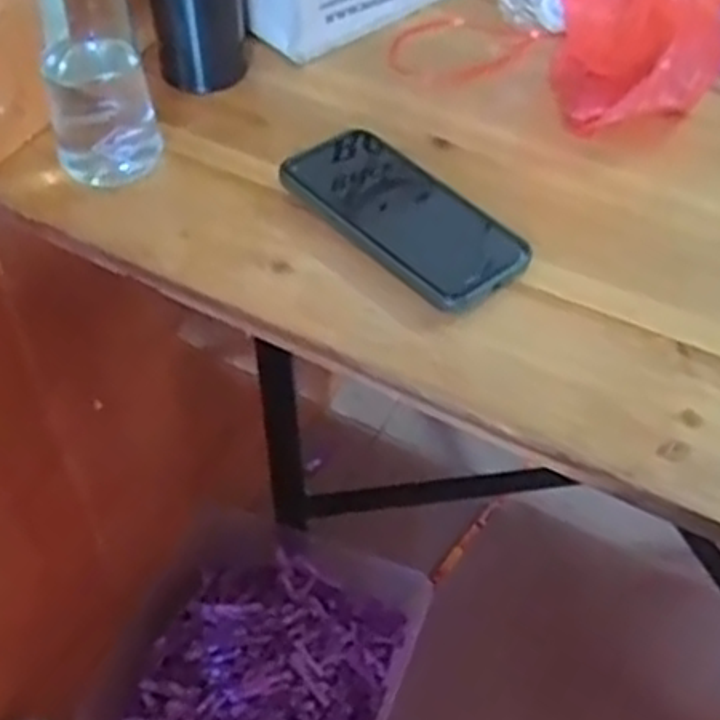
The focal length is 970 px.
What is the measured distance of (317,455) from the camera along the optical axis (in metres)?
1.424

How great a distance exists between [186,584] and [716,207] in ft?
2.586

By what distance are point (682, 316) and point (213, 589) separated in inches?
30.18

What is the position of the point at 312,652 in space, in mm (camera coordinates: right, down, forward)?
(-54, 332, 1102)

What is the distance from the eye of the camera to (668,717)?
128.5 centimetres

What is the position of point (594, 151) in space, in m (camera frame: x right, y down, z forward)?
(0.164, -0.146, 0.673)

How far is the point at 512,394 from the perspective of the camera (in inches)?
20.75

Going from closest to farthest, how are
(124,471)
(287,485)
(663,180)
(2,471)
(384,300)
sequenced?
(384,300) < (663,180) < (2,471) < (124,471) < (287,485)

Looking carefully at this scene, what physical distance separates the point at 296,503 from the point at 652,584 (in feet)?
1.579

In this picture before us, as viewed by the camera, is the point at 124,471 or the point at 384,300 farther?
the point at 124,471

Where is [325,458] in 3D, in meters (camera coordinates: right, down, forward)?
(-0.051, 0.145, 1.428)

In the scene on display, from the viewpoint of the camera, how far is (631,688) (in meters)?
1.290

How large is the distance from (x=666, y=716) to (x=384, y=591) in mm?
445

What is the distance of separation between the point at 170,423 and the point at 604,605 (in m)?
0.627

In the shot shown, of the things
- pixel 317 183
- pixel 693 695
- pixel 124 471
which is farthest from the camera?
pixel 693 695

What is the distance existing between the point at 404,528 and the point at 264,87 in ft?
2.243

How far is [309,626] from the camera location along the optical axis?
44.38 inches

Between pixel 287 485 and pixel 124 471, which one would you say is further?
pixel 287 485

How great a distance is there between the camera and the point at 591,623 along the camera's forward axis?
4.258 ft

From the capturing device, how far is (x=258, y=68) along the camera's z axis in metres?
0.748

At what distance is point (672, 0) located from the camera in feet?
2.095

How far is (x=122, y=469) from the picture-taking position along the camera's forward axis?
991 millimetres

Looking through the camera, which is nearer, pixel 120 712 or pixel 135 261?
pixel 135 261
